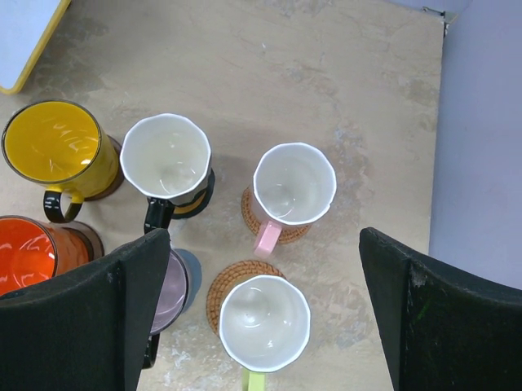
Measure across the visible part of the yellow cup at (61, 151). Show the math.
True size: about 12.1 cm
Edge pixels: (28, 106), (96, 199)
Size in pixels = sqrt((96 - 28)^2 + (199 - 106)^2) = 115 px
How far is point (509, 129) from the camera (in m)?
0.384
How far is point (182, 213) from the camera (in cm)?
40.5
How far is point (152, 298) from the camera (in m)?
0.127
